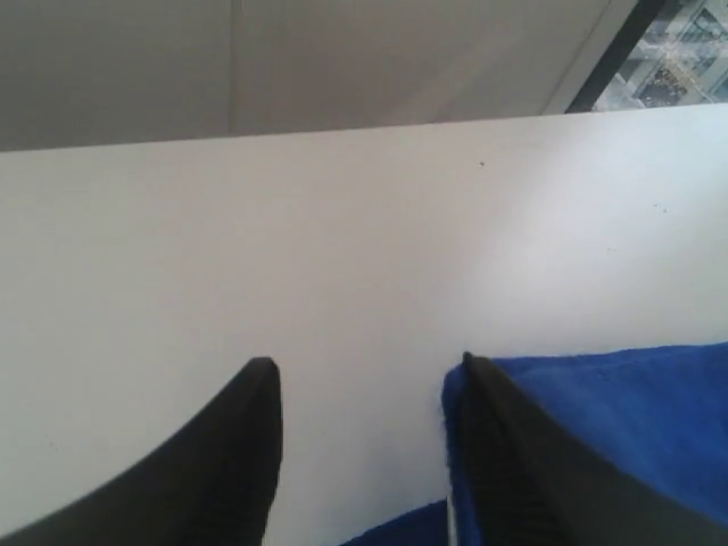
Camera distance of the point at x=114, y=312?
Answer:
Around 0.267 m.
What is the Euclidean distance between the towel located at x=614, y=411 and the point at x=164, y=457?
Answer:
Around 0.256 m.
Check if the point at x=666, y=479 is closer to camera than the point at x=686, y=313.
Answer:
Yep.
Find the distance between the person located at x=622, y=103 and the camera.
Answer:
This photo doesn't show any person.
